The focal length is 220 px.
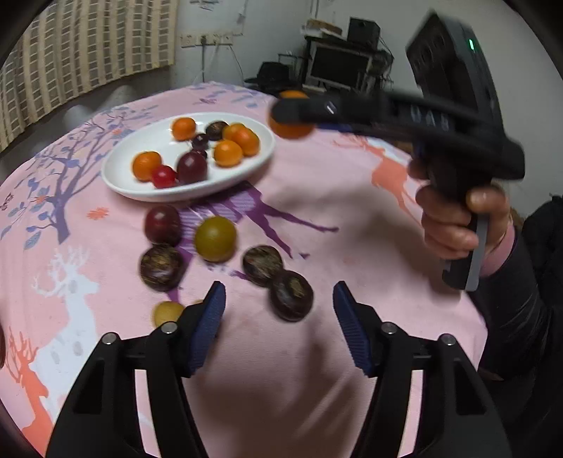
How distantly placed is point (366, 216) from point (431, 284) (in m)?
0.111

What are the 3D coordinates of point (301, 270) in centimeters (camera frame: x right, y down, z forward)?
(2.0, 3.4, 18.8)

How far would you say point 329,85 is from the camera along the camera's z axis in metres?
1.252

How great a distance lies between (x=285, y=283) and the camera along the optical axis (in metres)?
0.150

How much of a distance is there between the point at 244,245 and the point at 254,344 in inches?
3.66

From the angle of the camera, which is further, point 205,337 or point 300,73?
point 300,73

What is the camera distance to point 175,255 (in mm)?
165

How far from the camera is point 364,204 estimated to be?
25.7 centimetres

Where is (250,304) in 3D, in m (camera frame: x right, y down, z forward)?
(-0.022, 0.057, 0.162)

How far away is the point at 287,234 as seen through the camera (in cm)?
21.6

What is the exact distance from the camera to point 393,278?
187 mm

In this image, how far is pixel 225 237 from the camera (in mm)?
171

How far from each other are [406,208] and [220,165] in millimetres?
263

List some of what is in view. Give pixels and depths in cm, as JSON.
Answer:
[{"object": "yellow-green fruit", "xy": [214, 237], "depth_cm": 16.7}, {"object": "red plum", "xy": [162, 223], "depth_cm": 17.1}, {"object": "small yellow longan", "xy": [167, 311], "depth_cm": 12.8}, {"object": "plate", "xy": [119, 160], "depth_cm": 24.9}]

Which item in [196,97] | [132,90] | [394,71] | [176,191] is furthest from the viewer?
[394,71]

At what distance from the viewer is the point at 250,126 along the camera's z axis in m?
0.334

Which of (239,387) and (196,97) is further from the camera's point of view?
(196,97)

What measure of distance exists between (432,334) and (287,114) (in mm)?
215
